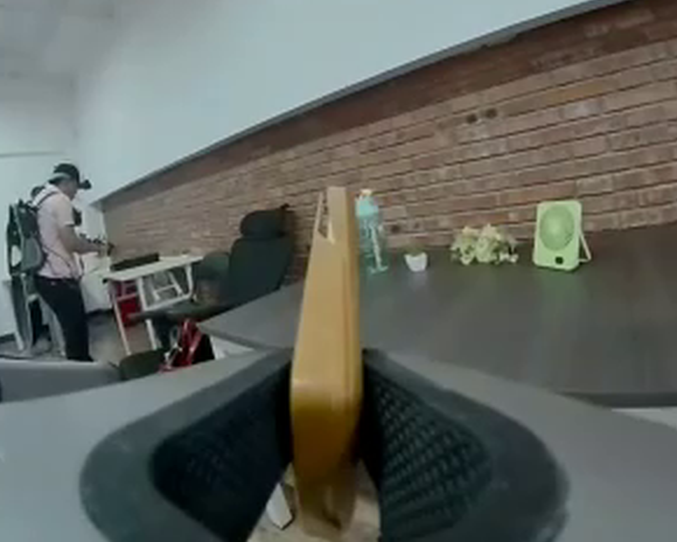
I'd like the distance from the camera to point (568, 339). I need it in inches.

20 in

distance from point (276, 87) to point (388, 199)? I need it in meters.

0.73 m

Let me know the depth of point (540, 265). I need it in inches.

34 in

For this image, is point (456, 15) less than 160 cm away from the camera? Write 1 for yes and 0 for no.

1

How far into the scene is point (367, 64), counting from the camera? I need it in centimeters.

114 cm

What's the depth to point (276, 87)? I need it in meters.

1.44 m

